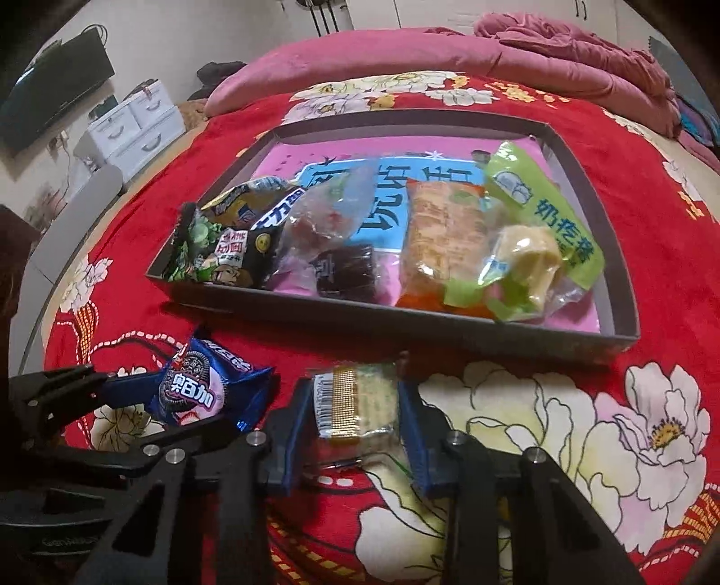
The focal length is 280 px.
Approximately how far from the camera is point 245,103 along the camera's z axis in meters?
0.527

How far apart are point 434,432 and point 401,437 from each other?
20mm

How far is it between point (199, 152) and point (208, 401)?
464mm

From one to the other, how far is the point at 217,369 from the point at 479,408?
122 millimetres

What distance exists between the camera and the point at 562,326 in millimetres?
108

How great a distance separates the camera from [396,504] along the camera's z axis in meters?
0.091

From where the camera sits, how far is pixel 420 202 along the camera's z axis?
0.443ft

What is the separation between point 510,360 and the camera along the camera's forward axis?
114mm

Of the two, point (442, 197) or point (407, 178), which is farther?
point (407, 178)

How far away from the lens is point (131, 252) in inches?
10.03

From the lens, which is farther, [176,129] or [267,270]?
[176,129]

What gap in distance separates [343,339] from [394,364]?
32 mm

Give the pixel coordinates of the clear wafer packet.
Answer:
(356, 401)

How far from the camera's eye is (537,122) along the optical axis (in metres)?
0.169

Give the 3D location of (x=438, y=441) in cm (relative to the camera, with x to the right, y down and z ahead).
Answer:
(2.5, 3.9, 7.6)

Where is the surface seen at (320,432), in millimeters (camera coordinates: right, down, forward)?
(-13, 43, 94)

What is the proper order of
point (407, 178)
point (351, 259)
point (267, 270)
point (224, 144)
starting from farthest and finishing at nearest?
point (224, 144)
point (407, 178)
point (267, 270)
point (351, 259)

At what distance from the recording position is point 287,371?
13.4 cm
